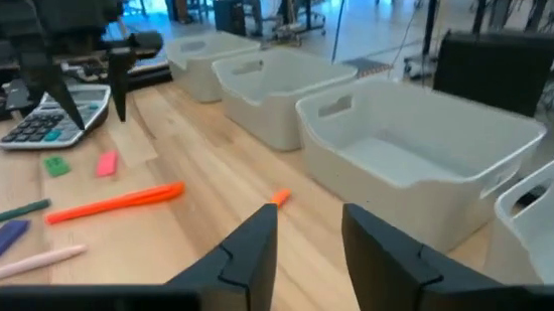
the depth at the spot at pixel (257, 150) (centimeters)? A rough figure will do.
43
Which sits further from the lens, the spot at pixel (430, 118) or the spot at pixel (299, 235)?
spot at pixel (430, 118)
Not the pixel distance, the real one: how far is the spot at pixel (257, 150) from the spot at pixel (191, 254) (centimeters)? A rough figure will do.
18
